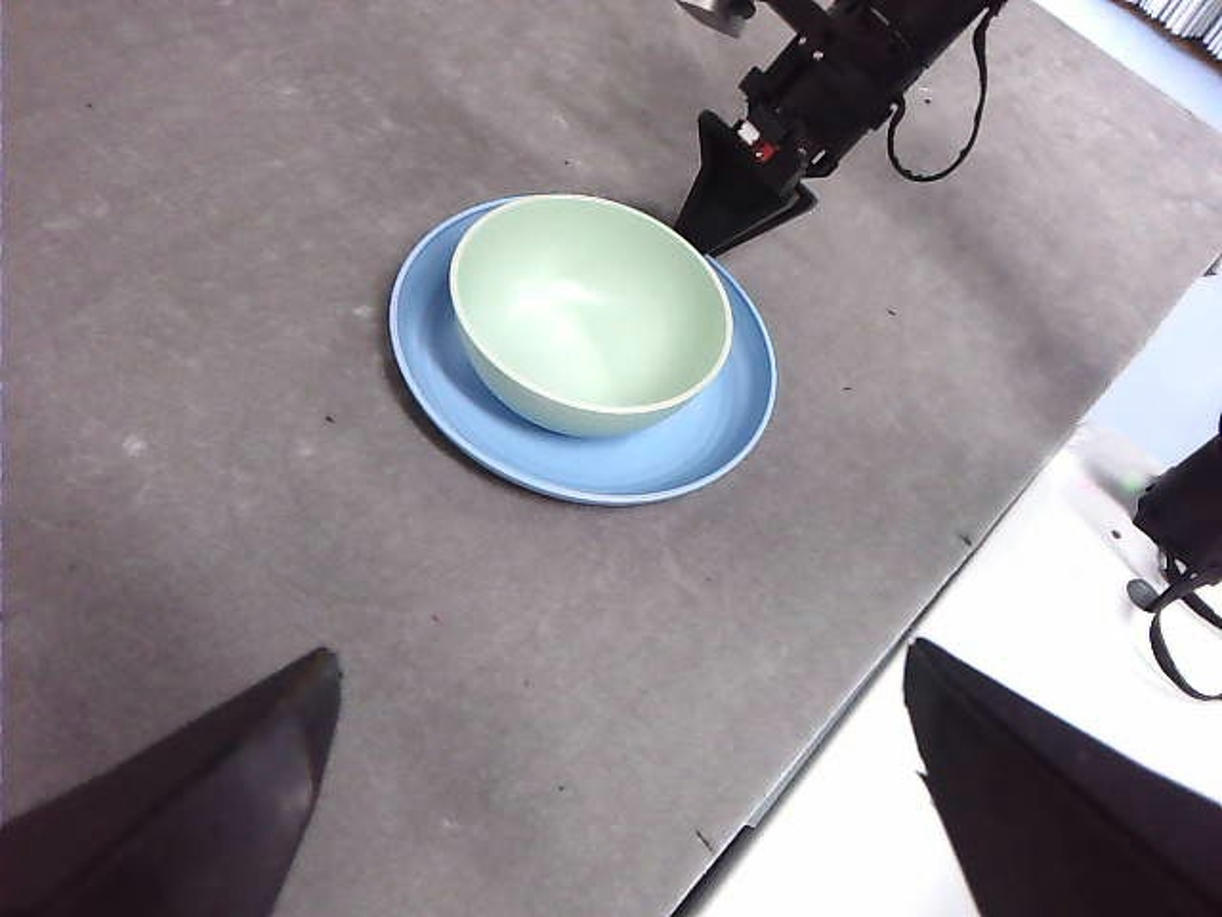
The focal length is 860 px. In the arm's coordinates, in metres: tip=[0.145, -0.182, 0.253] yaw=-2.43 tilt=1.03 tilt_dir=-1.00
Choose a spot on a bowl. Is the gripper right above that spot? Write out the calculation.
Bowl: pixel (589, 306)
Going straight down, the gripper lands: below the image
Gap right in the image ≈ 0.027 m
Gap up in the image ≈ 0.304 m
Image right, in the arm's axes = (cos(yaw), sin(yaw)) = (cos(-2.43), sin(-2.43)) = (-0.757, -0.653)
Image up, in the arm's axes = (-sin(yaw), cos(yaw)) = (0.653, -0.757)
Move = gap right × image right + gap up × image up = 0.027 × (-0.757, -0.653) + 0.304 × (0.653, -0.757) = (0.178, -0.248) m
Goal = tip + move = (0.145, -0.182) + (0.178, -0.248) = (0.323, -0.430) m
Distance to move = √(0.178² + (-0.248)²) = 0.305 m
Lined up (within 0.02 m)? 0.305 ≥ 0.02, so no
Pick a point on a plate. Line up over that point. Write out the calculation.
Plate: pixel (573, 469)
Going straight down, the gripper lands: below the image
Gap right in the image ≈ 0.022 m
Gap up in the image ≈ 0.197 m
Image right, in the arm's axes = (cos(yaw), sin(yaw)) = (cos(-2.43), sin(-2.43)) = (-0.757, -0.653)
Image up, in the arm's axes = (-sin(yaw), cos(yaw)) = (0.653, -0.757)
Move = gap right × image right + gap up × image up = 0.022 × (-0.757, -0.653) + 0.197 × (0.653, -0.757) = (0.112, -0.163) m
Goal = tip + move = (0.145, -0.182) + (0.112, -0.163) = (0.257, -0.345) m
Distance to move = √(0.112² + (-0.163)²) = 0.198 m
Lined up before the move (within 0.02 m)? 0.198 ≥ 0.02, so no
